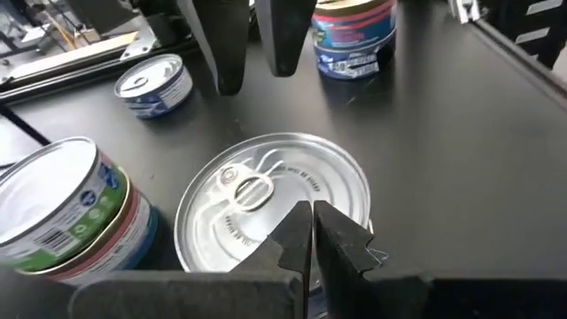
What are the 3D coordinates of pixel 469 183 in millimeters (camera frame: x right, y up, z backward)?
(122, -14, -188)

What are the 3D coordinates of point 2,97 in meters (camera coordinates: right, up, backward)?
(-0.465, 0.105, -0.466)

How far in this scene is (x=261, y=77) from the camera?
1.095 ft

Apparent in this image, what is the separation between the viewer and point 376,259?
6.3 centimetres

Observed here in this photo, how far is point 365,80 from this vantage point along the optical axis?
0.935 ft

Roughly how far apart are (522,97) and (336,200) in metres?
0.207

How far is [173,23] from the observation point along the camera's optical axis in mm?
399

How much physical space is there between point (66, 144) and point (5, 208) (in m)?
0.052

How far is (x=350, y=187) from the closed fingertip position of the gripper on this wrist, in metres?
0.022

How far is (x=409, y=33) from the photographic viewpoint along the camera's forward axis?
32.0 cm

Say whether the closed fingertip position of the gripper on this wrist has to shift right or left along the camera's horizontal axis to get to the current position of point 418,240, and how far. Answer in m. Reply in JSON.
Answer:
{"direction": "right", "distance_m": 0.070}

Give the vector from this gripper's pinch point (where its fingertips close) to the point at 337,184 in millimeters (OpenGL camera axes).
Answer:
(12, 9, -14)

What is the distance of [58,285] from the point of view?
0.705ft

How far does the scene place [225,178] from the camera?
0.139 meters

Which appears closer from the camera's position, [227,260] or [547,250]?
[227,260]

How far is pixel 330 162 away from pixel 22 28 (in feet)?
15.740

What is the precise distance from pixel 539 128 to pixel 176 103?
339 mm

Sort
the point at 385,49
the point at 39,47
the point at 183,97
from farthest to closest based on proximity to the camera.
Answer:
the point at 39,47 > the point at 183,97 > the point at 385,49

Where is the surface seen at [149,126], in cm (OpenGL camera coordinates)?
(-15.6, 4.1, -32.5)

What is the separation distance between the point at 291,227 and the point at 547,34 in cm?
57.5

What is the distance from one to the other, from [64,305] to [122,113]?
0.230m

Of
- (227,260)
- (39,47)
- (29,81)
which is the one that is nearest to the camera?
(227,260)

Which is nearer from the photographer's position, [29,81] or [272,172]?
[272,172]

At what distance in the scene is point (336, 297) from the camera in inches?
2.92

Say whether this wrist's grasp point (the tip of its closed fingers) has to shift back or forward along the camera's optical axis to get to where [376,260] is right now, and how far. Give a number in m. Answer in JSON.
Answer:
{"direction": "back", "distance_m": 0.048}

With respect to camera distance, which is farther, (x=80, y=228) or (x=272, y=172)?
(x=80, y=228)

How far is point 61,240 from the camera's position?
162mm
